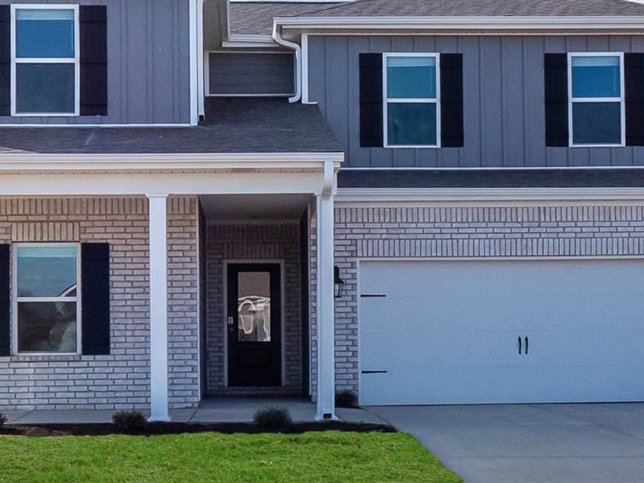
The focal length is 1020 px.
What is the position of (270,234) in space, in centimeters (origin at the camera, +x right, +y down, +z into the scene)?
(-76, -10, 1493)

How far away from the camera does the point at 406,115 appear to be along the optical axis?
14240 mm

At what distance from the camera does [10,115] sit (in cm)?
1233

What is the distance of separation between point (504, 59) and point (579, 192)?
235 centimetres

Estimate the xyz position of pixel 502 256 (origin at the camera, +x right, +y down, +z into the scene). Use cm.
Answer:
(234, 20, 1337)

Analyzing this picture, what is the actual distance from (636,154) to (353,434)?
6867mm

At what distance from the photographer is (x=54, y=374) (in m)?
12.3

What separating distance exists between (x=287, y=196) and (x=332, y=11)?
3.60 metres

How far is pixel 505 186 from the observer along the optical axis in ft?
43.4

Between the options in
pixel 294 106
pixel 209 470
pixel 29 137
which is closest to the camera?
pixel 209 470

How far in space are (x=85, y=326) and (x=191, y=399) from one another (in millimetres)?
1553

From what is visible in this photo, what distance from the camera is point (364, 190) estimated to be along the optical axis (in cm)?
1296

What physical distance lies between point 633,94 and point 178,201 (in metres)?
6.66

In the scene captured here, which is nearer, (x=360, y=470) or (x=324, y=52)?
(x=360, y=470)

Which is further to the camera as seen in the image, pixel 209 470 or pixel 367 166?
pixel 367 166

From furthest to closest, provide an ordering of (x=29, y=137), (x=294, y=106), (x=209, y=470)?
(x=294, y=106) → (x=29, y=137) → (x=209, y=470)

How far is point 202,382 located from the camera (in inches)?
544

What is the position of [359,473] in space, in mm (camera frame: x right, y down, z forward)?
(282, 1779, 7862)

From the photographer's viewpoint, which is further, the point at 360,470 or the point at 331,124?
the point at 331,124

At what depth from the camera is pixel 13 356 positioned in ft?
40.1

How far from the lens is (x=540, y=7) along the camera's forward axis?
47.8 ft

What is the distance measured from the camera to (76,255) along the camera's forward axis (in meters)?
12.4

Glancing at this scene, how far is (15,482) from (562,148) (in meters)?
9.45
